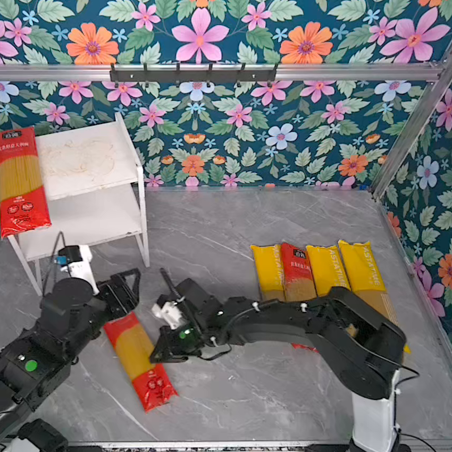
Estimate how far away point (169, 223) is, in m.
1.146
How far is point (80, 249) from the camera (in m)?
0.665
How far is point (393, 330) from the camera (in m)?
0.528
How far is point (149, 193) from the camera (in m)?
1.233
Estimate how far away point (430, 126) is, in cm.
102.8
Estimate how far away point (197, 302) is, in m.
0.746
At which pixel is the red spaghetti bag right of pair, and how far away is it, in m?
(22, 199), 0.721 m
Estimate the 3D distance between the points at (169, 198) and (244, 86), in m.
0.398
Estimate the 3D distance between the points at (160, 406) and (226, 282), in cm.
35.4
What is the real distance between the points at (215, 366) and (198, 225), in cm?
41.4
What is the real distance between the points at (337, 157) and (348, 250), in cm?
29.8
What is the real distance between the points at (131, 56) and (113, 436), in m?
0.854
